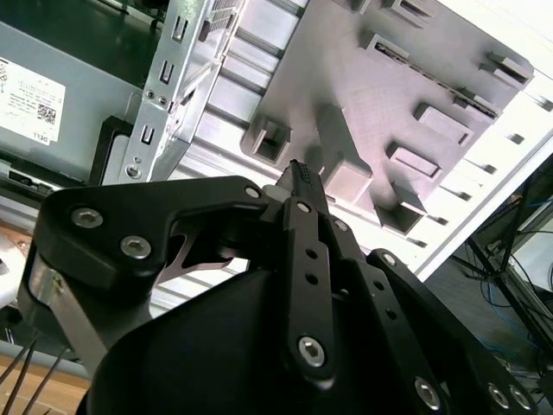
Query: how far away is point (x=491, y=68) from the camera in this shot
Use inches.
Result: around 12.0 in
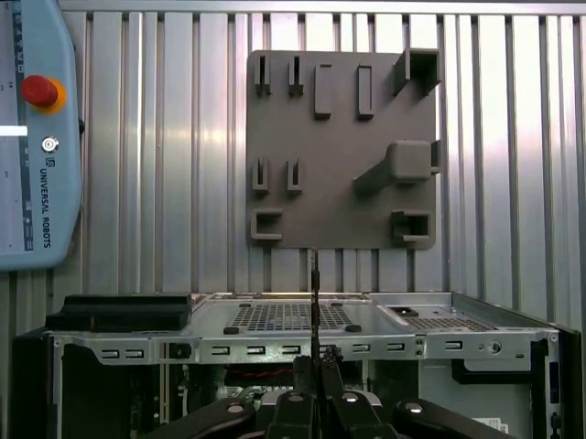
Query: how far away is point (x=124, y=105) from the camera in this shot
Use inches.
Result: around 15.6 in
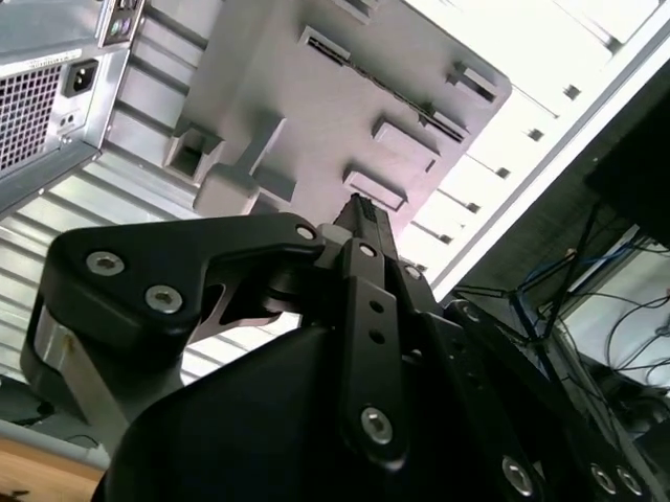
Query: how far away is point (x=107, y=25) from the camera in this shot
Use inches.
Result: around 10.3 in
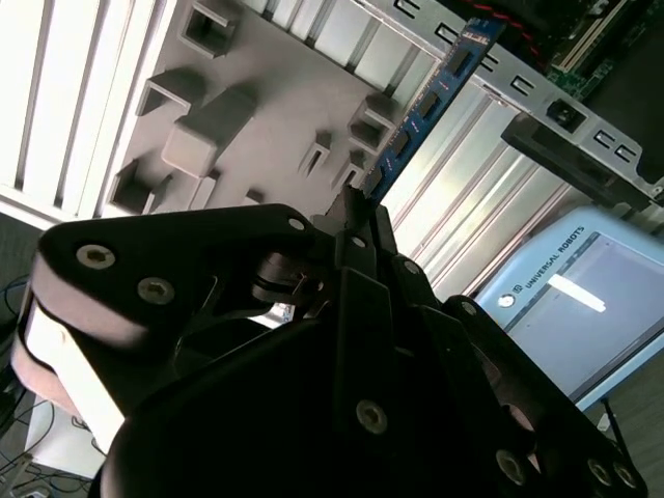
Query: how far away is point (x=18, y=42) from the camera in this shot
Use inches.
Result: around 13.6 in
